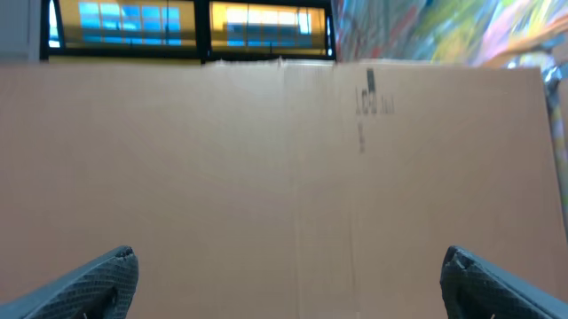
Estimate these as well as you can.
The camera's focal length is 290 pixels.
> Which is nearest the camera out of point (51, 155) and point (504, 184)?
point (51, 155)
> From this vantage point, how far off is point (297, 189)?
70.3 cm
> What is the Euclidean distance between point (247, 174) and point (295, 233)?
18.2 cm
> What is the distance between the camera and point (247, 174)?
68.7 cm
> Tell me the distance between the camera and point (395, 241).
73.1 cm
